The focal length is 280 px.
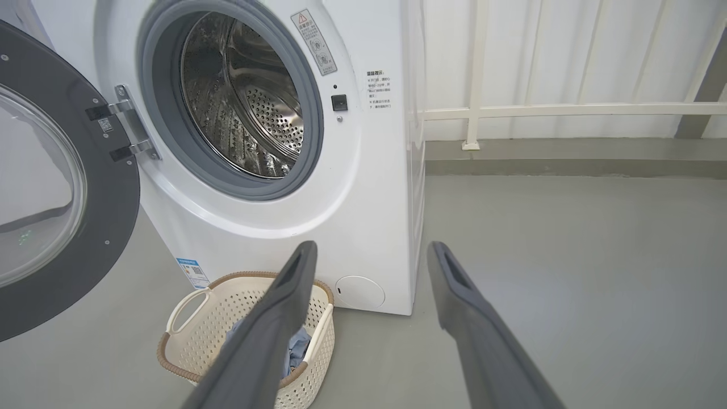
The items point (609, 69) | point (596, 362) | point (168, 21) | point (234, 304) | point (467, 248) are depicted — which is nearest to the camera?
point (168, 21)

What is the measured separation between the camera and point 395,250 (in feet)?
1.580

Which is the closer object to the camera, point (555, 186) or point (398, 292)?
point (398, 292)

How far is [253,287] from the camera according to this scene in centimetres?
59.3

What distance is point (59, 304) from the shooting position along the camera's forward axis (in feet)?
1.362

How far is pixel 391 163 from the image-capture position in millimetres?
396

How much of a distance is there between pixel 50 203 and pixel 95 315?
47.0cm

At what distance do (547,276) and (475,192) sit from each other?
414 millimetres

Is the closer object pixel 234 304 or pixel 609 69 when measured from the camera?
pixel 234 304

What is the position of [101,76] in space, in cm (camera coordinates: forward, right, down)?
(44.0, -42.7, -20.5)

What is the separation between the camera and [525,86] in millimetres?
1006

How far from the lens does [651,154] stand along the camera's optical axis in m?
0.925

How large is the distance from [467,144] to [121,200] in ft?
3.569

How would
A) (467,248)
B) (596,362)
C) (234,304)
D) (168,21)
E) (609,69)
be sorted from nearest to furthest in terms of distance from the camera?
(168,21)
(596,362)
(234,304)
(467,248)
(609,69)

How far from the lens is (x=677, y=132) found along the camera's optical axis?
39.06 inches

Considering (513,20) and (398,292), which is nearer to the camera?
(398,292)

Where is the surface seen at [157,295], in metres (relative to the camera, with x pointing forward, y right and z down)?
(0.739, -0.550, 0.250)

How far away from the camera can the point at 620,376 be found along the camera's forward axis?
435 millimetres

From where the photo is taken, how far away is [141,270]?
841 millimetres

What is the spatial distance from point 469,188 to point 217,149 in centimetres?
81.7

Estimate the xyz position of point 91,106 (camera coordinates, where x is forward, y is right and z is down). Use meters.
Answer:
(0.420, -0.422, -0.149)

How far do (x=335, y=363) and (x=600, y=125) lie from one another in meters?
1.254

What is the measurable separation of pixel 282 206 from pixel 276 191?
0.110ft
